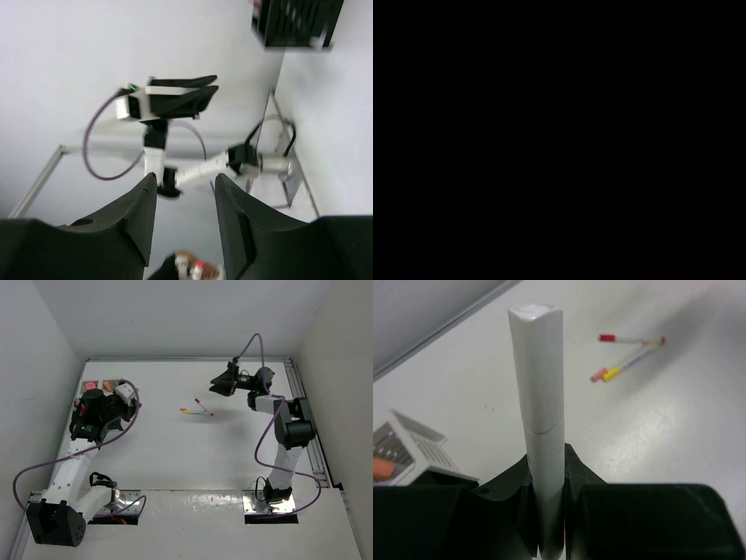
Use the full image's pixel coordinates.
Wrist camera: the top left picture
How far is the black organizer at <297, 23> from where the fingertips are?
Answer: 42.1 cm
